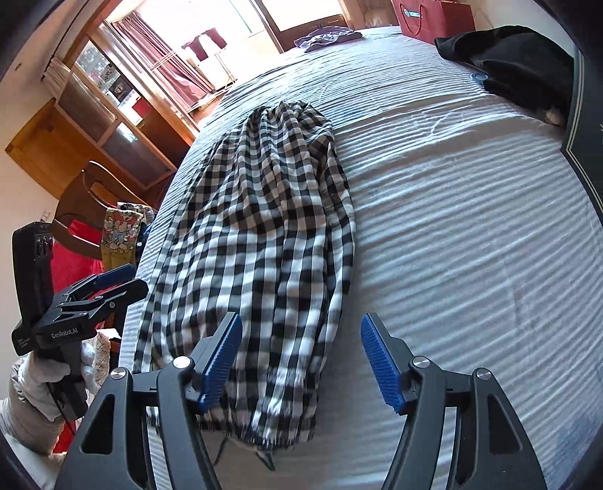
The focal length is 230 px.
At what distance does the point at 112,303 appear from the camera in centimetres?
15.6

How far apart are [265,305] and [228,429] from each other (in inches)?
3.75

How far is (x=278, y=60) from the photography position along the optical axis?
0.644m

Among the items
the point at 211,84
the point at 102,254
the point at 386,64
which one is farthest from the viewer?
the point at 211,84

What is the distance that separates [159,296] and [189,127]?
111.69 inches

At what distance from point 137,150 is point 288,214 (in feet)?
9.442

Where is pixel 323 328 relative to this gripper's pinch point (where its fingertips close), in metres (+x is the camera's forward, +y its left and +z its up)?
(0.016, -0.015, -0.012)

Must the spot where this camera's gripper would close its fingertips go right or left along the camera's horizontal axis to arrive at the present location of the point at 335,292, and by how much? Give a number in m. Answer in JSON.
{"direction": "right", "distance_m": 0.025}

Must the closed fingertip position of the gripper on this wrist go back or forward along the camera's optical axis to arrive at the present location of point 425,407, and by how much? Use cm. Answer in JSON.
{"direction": "back", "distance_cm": 7.9}

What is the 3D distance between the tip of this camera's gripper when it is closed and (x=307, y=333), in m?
0.021

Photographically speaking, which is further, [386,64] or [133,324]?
[386,64]

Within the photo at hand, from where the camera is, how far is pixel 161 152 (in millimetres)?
2303

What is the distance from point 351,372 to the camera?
5.68 inches

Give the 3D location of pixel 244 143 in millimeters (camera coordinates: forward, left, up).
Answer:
(255, 66, 136)

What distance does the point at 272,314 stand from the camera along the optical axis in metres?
0.154

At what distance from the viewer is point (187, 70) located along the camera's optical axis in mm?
2753

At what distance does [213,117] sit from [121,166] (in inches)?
105.54

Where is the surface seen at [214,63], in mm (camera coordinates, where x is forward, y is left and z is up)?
(2641, 1380, 3137)

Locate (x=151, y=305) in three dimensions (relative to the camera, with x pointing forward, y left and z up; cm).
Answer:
(18.8, 14.2, -4.9)

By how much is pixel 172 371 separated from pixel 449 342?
15.9 centimetres

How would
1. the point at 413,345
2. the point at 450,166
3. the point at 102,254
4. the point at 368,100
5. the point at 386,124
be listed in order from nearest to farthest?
the point at 413,345 → the point at 450,166 → the point at 386,124 → the point at 368,100 → the point at 102,254

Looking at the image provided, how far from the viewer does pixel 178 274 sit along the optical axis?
198 mm

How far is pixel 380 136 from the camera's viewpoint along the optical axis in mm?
237

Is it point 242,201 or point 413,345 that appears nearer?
point 413,345

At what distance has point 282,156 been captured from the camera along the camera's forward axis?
0.240 metres

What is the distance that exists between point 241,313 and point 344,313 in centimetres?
7.5
